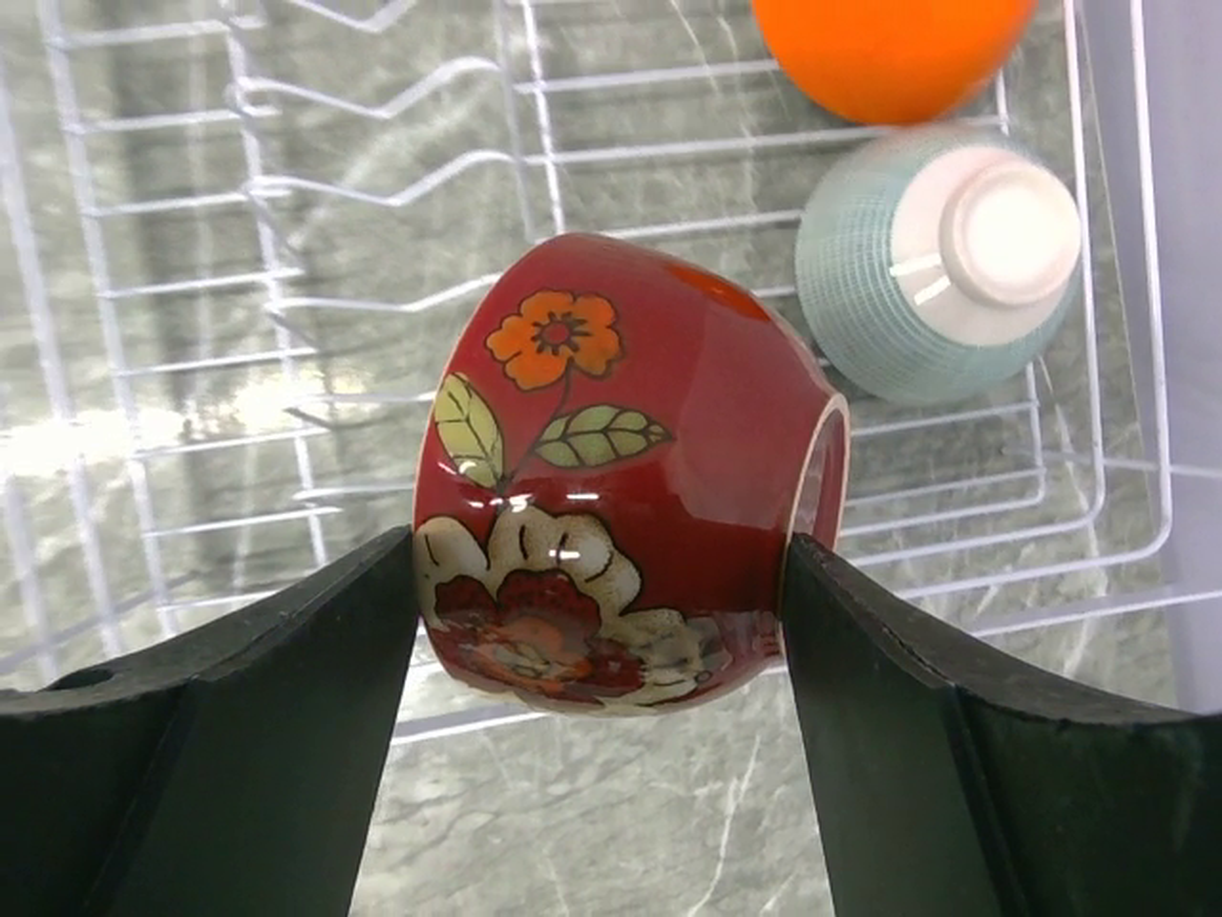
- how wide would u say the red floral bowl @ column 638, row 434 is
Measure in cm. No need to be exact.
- 7 cm.
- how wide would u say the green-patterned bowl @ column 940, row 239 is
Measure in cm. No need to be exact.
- 10 cm.
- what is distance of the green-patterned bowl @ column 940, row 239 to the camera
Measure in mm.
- 257 mm.
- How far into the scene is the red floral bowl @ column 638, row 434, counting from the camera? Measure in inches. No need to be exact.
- 5 in.
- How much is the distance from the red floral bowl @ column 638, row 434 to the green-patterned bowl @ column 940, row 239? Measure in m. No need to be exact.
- 0.18 m.
